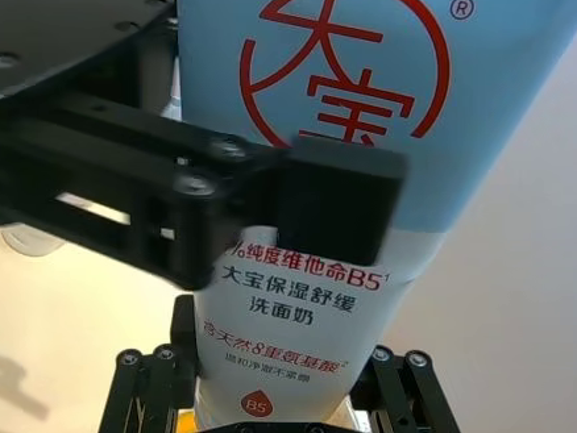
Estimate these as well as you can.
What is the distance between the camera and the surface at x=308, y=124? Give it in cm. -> ~10.4 centimeters.
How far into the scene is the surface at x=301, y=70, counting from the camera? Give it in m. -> ~0.098 meters.
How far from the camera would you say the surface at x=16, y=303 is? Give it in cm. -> ~35.9 centimeters.
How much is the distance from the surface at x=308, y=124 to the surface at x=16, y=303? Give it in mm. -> ~335 millimeters.
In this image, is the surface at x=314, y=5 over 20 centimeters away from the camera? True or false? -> False.
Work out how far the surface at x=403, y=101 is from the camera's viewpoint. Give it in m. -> ~0.100 meters.
